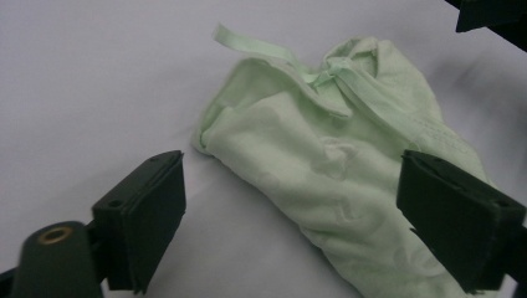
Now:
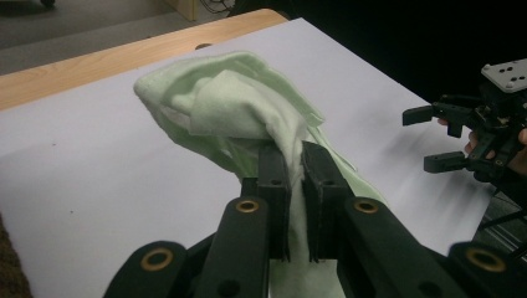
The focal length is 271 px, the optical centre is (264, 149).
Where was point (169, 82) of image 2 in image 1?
moved
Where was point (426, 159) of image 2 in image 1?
moved
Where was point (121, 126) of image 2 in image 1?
out of view
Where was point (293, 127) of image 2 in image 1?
moved
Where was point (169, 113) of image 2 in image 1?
moved
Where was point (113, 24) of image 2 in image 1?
out of view
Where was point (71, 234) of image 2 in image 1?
out of view
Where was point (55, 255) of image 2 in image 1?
out of view
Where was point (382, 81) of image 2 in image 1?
out of view
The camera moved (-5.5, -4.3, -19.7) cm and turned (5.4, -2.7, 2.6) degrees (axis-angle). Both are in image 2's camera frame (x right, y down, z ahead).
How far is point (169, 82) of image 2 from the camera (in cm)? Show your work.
Match in image 1: it moved, so can't triangulate
Depth by eye: about 10.5 cm
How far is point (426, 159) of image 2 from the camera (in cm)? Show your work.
Match in image 1: it moved, so can't triangulate
Depth by eye: about 31.5 cm
